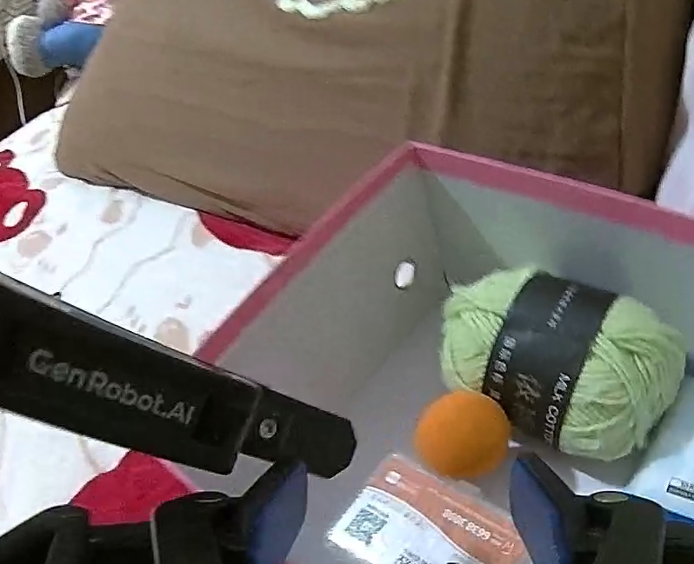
Along the viewing direction, how far away is the spot at (651,489)? Reply in plain English.
It's about 252 mm away.
Along the viewing direction, how far away is the green yarn ball seen at (633,366)? Reply in plain English.
It's about 253 mm away.
Along the viewing direction, how far away is the orange ball seen at (463,428)? Reply in plain English.
It's about 275 mm away.
Along the viewing direction, how far away is the orange label seen at (432,558)? Reply in plain English.
It's about 248 mm away.
Along the viewing direction, how far away is the spot at (544,252)? Reply in plain English.
It's about 313 mm away.
Along the viewing direction, how far away is the spot at (685,69)? Reply in plain English.
It's about 287 mm away.
